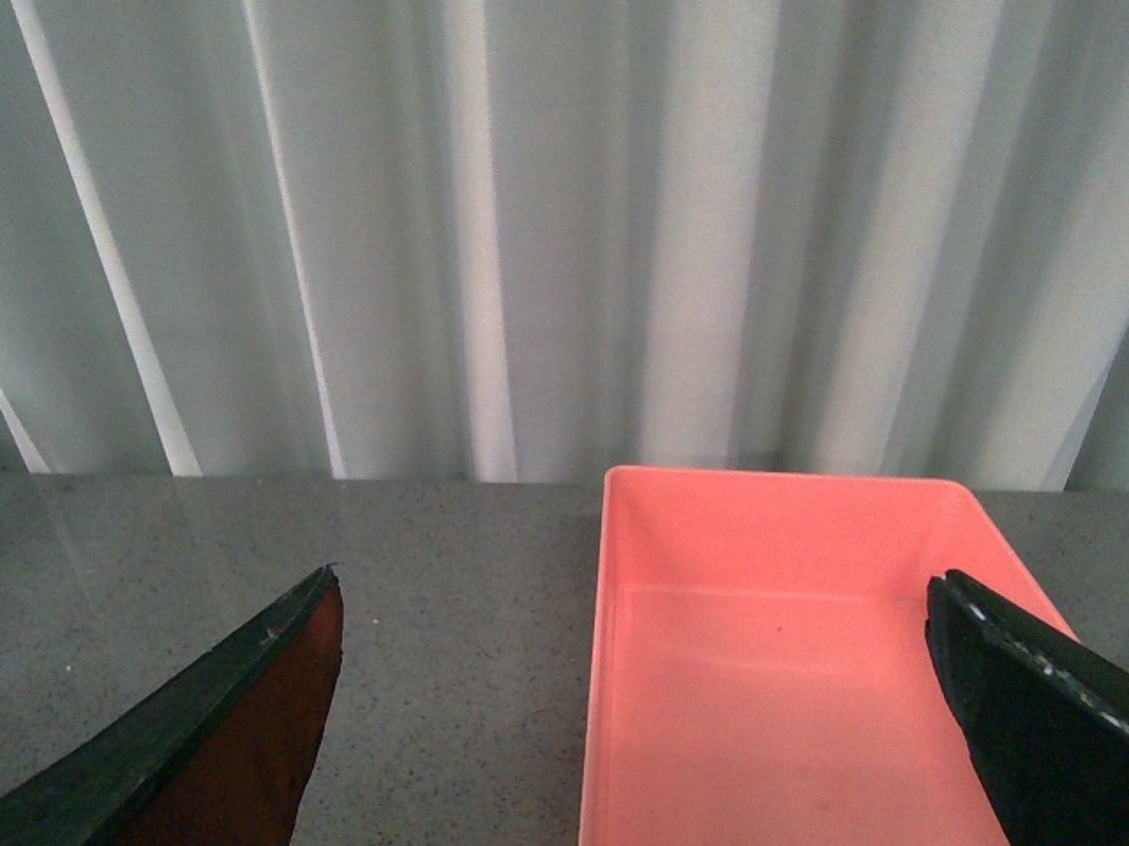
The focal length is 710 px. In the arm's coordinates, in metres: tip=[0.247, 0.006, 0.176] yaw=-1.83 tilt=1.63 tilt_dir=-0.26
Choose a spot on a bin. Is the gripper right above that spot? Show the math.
Bin: at (792, 672)
Where the gripper would land: below the picture
Error right in the picture ≈ 0.136 m
Error up in the picture ≈ 0.265 m
Picture right, in the arm's axes = (cos(yaw), sin(yaw)) = (cos(-1.83), sin(-1.83)) = (-0.256, -0.967)
Picture up, in the arm's axes = (-sin(yaw), cos(yaw)) = (0.967, -0.256)
Move = error right · picture right + error up · picture up = 0.136 · (-0.256, -0.967) + 0.265 · (0.967, -0.256) = (0.221, -0.199) m
New position = tip + move = (0.247, 0.006) + (0.221, -0.199) = (0.468, -0.193) m
Distance to move = √(0.221² + (-0.199)²) = 0.297 m
Lined up (within 0.02 m)? 0.297 ≥ 0.02, so no
